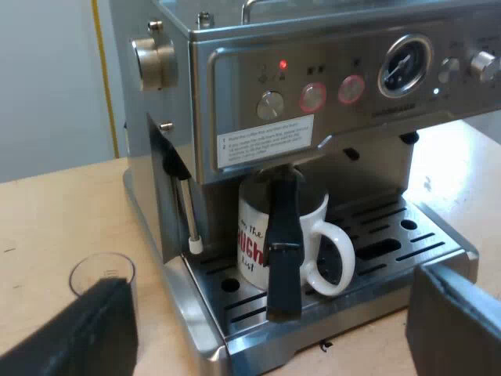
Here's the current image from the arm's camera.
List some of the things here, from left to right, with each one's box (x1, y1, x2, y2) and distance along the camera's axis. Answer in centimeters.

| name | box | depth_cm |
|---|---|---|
| clear glass cup | [70, 252, 138, 320] | 40.4 |
| silver espresso machine | [111, 0, 501, 375] | 26.7 |
| white mug | [237, 177, 355, 296] | 41.1 |
| black portafilter | [264, 166, 305, 322] | 30.3 |

